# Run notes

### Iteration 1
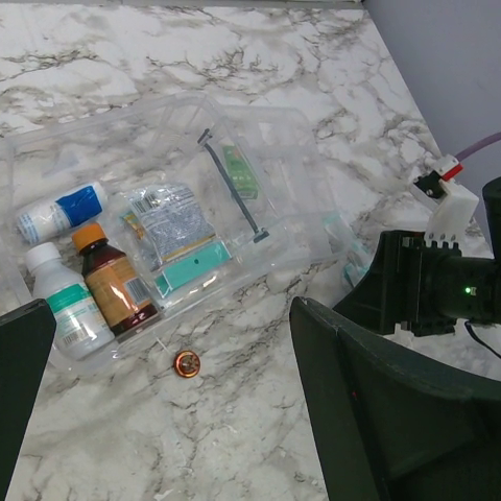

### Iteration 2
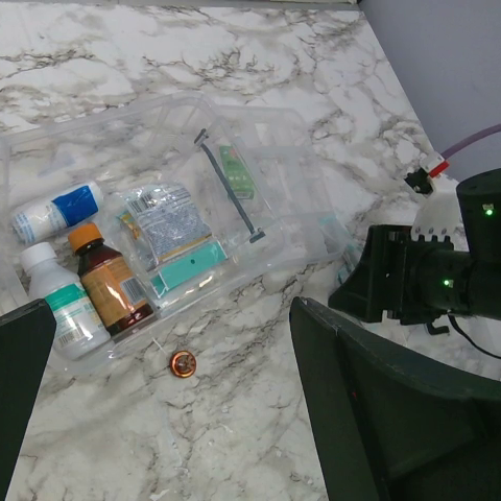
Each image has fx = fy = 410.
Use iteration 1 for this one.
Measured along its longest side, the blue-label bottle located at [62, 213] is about 83 mm.
